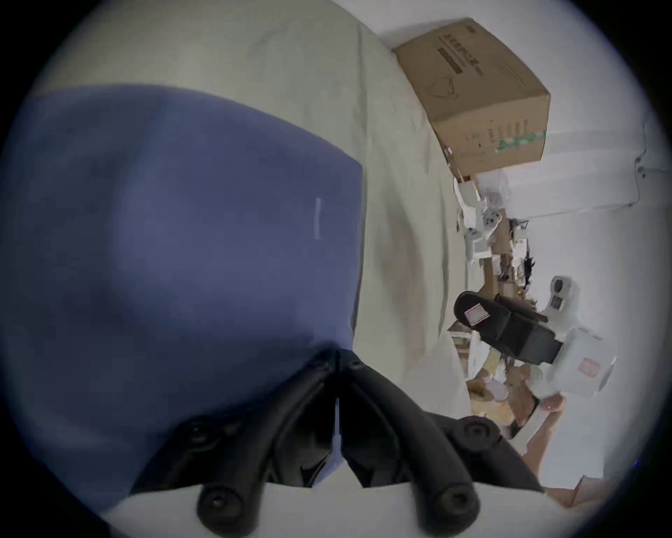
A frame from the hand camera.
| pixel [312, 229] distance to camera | 112 millimeters |
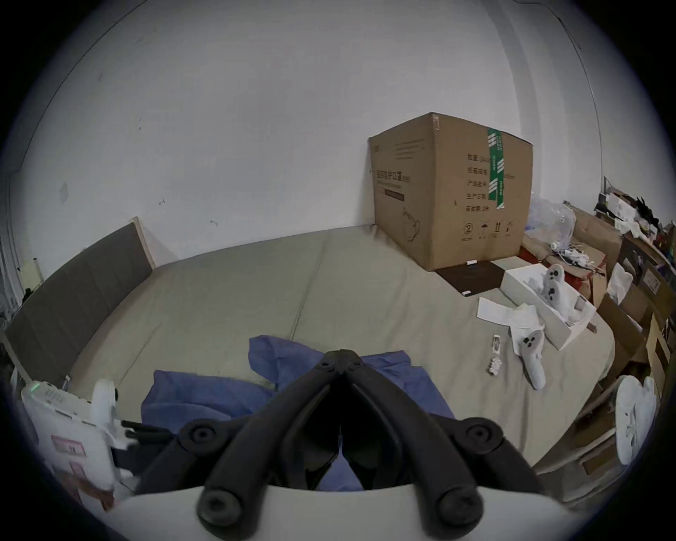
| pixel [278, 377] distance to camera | 310 millimeters |
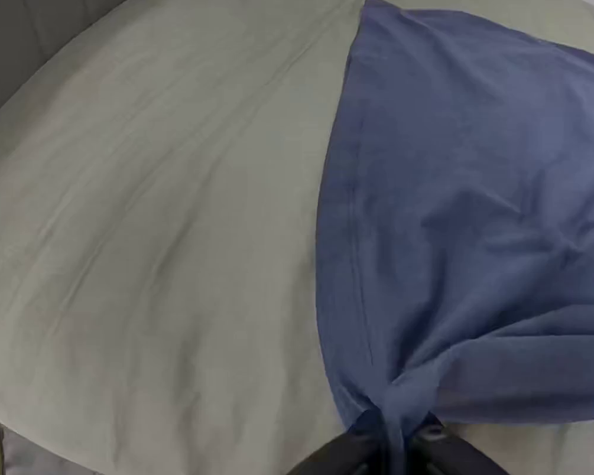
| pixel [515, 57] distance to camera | 276 millimeters |
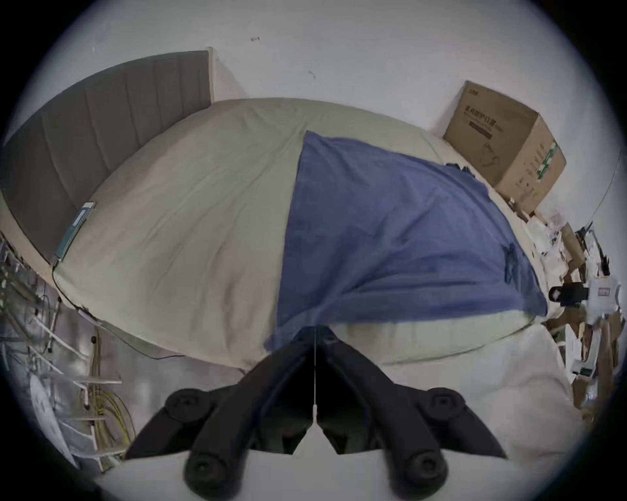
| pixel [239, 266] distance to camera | 198 millimeters |
